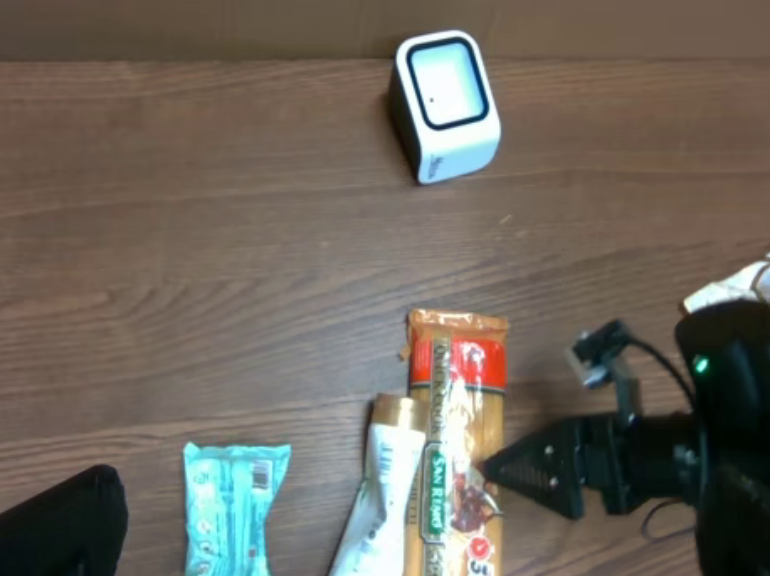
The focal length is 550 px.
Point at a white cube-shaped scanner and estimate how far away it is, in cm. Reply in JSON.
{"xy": [443, 108], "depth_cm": 53.0}
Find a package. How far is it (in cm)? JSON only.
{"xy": [458, 338], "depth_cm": 50.8}
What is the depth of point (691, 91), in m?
0.693
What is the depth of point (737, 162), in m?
0.669
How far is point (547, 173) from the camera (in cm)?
61.4
